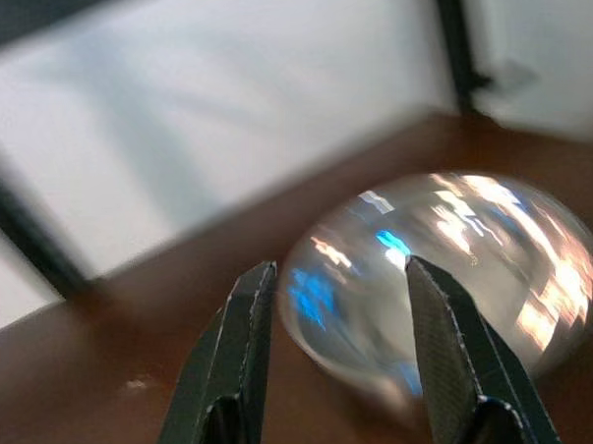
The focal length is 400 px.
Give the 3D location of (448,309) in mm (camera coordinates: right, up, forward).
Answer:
(31, -18, 79)

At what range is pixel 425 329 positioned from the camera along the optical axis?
3.61 inches

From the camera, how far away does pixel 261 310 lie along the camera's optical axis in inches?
3.41

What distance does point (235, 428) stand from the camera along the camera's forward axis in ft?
0.224

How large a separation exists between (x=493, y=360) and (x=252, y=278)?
0.053 metres

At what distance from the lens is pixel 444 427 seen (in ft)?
0.250

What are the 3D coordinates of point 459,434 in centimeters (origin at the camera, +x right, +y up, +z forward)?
(2.9, -3.9, 7.0)

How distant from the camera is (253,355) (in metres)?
0.077

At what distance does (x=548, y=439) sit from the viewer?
0.060 m

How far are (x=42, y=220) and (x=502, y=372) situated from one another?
65.9 centimetres

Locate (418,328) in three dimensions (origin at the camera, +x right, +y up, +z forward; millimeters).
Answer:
(30, -27, 97)

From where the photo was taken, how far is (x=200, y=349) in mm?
75

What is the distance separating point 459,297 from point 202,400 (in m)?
0.054

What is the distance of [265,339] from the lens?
0.284 ft

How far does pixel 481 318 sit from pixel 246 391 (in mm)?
47

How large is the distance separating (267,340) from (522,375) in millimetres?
51

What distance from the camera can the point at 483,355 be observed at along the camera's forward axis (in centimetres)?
7.0

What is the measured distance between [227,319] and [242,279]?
0.049 ft
